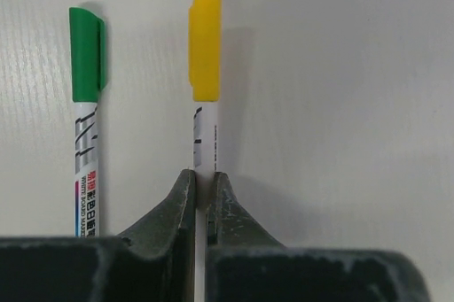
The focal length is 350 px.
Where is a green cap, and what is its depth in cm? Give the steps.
Position in the image: (86, 27)
Opposite edges: (86, 10), (90, 101)
Apparent span = √((90 − 86)² + (101 − 10)²) = 91 px
Real span ≈ 4.0 cm
Depth = focal length × real span / apparent span = 350 × 4.0 / 91 = 15.4 cm
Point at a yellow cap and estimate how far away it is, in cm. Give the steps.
Position in the image: (204, 14)
Opposite edges: (189, 47), (219, 47)
Apparent span = 219 − 189 = 30 px
Real span ≈ 1.1 cm
Depth = focal length × real span / apparent span = 350 × 1.1 / 30 = 12.8 cm
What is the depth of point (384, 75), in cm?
16.5
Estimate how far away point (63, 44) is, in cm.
16.1
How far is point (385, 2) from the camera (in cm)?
16.5
